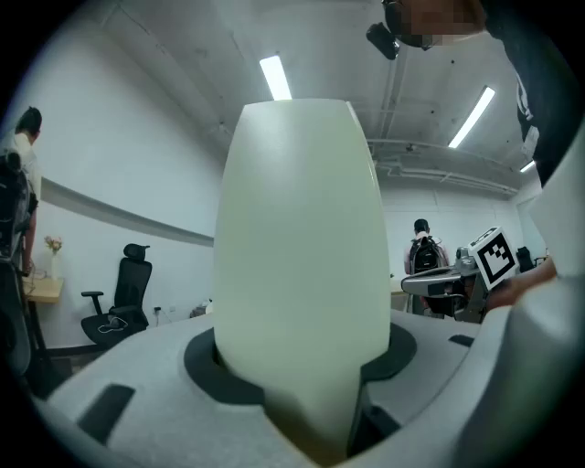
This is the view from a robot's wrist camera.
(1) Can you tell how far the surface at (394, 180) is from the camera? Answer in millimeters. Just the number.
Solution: 2569
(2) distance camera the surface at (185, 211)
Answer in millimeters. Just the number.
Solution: 1590
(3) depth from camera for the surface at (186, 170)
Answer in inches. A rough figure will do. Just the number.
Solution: 60
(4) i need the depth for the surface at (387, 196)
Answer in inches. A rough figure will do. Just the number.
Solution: 101
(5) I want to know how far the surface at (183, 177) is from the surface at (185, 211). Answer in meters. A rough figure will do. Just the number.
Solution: 0.47
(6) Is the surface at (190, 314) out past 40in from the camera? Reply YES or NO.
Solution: YES.
